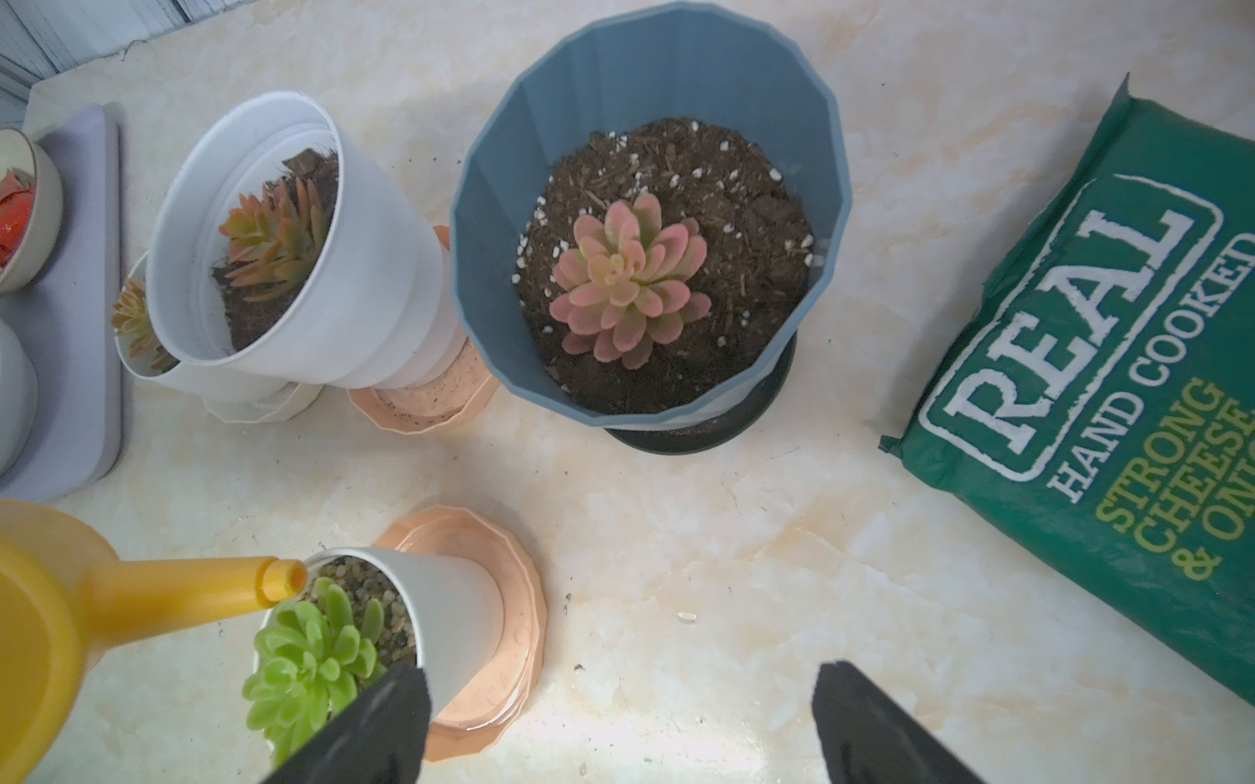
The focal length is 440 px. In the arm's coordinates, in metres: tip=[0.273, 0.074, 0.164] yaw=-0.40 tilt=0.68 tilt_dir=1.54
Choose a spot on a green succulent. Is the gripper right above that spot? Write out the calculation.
Green succulent: pixel (316, 654)
Where the gripper would land: (703, 566)
Error right in the picture ≈ -0.140 m
Error up in the picture ≈ -0.025 m
Picture right, in the arm's axes = (cos(yaw), sin(yaw)) = (cos(-0.40), sin(-0.40)) = (0.921, -0.389)
Picture up, in the arm's axes = (-sin(yaw), cos(yaw)) = (0.389, 0.921)
Move = error right × picture right + error up × picture up = -0.140 × (0.921, -0.389) + (-0.025) × (0.389, 0.921) = (-0.139, 0.031) m
Target = tip + move = (0.273, 0.074) + (-0.139, 0.031) = (0.134, 0.105) m
Length of the move = √((-0.139)² + 0.031²) = 0.142 m
Lined up (within 0.02 m)? 0.142 ≥ 0.02, so no
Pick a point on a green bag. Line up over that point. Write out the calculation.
Green bag: pixel (1082, 423)
Where the gripper would land: (703, 566)
Error right in the picture ≈ 0.161 m
Error up in the picture ≈ 0.065 m
Picture right, in the arm's axes = (cos(yaw), sin(yaw)) = (cos(-0.40), sin(-0.40)) = (0.921, -0.389)
Picture up, in the arm's axes = (-sin(yaw), cos(yaw)) = (0.389, 0.921)
Move = error right × picture right + error up × picture up = 0.161 × (0.921, -0.389) + 0.065 × (0.389, 0.921) = (0.174, -0.003) m
Target = tip + move = (0.273, 0.074) + (0.174, -0.003) = (0.447, 0.071) m
Length of the move = √(0.174² + (-0.003)²) = 0.174 m
Lined up before the move (within 0.02 m)? 0.174 ≥ 0.02, so no
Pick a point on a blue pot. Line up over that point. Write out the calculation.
Blue pot: pixel (712, 66)
Where the gripper would land: (703, 566)
Error right in the picture ≈ 0.019 m
Error up in the picture ≈ 0.175 m
Picture right, in the arm's axes = (cos(yaw), sin(yaw)) = (cos(-0.40), sin(-0.40)) = (0.921, -0.389)
Picture up, in the arm's axes = (-sin(yaw), cos(yaw)) = (0.389, 0.921)
Move = error right × picture right + error up × picture up = 0.019 × (0.921, -0.389) + 0.175 × (0.389, 0.921) = (0.086, 0.154) m
Target = tip + move = (0.273, 0.074) + (0.086, 0.154) = (0.359, 0.228) m
Length of the move = √(0.086² + 0.154²) = 0.176 m
Lined up before the move (within 0.02 m)? 0.176 ≥ 0.02, so no
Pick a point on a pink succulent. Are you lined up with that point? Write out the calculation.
Pink succulent: pixel (629, 303)
Where the gripper would land: (703, 566)
Error right in the picture ≈ -0.015 m
Error up in the picture ≈ 0.102 m
Picture right, in the arm's axes = (cos(yaw), sin(yaw)) = (cos(-0.40), sin(-0.40)) = (0.921, -0.389)
Picture up, in the arm's axes = (-sin(yaw), cos(yaw)) = (0.389, 0.921)
Move = error right × picture right + error up × picture up = -0.015 × (0.921, -0.389) + 0.102 × (0.389, 0.921) = (0.026, 0.100) m
Target = tip + move = (0.273, 0.074) + (0.026, 0.100) = (0.299, 0.174) m
Length of the move = √(0.026² + 0.100²) = 0.103 m
Lined up (within 0.02 m)? 0.103 ≥ 0.02, so no
